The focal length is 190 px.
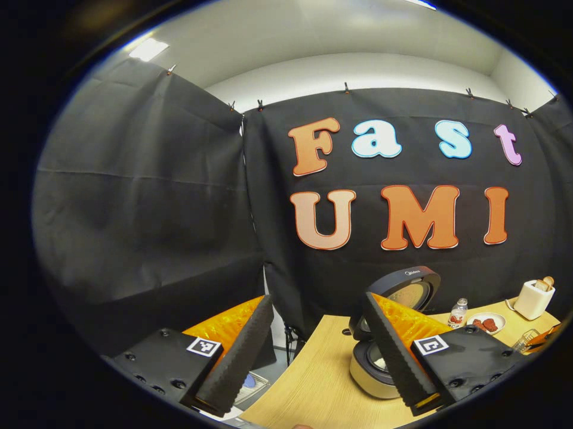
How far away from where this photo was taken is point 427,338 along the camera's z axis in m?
0.06

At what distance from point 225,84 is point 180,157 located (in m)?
1.26

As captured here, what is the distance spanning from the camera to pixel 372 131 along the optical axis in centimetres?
75.6

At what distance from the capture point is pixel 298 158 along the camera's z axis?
3.010 ft

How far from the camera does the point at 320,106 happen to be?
34.22 inches

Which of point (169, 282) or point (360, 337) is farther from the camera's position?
point (169, 282)

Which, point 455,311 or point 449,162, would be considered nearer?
point 455,311

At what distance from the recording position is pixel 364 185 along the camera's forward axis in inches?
30.36

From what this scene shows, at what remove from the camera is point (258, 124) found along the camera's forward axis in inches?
40.68

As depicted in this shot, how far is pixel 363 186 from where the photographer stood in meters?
0.77

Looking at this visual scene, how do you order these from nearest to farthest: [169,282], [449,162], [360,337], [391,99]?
1. [360,337]
2. [169,282]
3. [449,162]
4. [391,99]

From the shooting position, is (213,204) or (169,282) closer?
(169,282)

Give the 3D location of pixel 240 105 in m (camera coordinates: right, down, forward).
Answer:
(-0.350, -0.846, 1.096)

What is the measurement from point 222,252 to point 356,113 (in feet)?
3.21

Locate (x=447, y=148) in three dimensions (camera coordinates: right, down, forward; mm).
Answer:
(718, -353, 586)

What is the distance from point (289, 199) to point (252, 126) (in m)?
0.57

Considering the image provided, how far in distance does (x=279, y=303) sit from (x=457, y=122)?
5.043 feet

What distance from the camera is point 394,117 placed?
701 mm

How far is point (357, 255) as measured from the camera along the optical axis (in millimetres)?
800

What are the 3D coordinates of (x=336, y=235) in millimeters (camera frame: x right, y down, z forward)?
(227, 111, 845)

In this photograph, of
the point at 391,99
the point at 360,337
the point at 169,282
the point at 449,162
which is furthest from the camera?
the point at 391,99

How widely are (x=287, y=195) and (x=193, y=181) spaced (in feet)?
1.56

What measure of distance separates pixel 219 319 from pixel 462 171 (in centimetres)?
98.3
